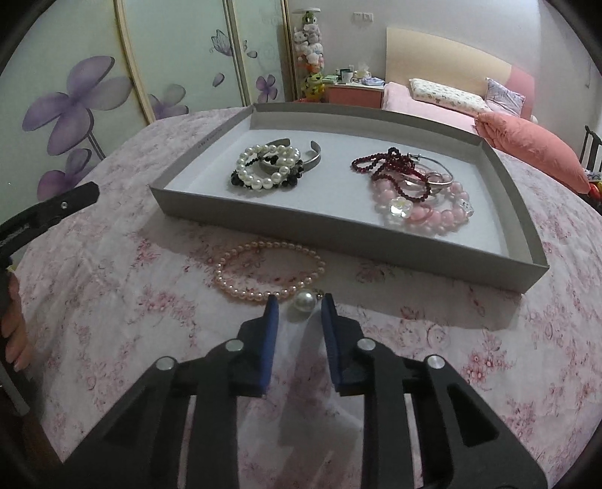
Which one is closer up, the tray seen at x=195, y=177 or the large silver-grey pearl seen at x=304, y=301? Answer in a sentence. Of the two, the tray seen at x=195, y=177 and the large silver-grey pearl seen at x=304, y=301, the one nearest the camera is the large silver-grey pearl.
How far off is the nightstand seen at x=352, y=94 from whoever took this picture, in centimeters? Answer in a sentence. Along the camera's viewing axis, the nightstand seen at x=352, y=94 is 152 cm out.
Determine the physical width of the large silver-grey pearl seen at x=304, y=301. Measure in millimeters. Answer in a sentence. The real width of the large silver-grey pearl seen at x=304, y=301 is roughly 13 mm.
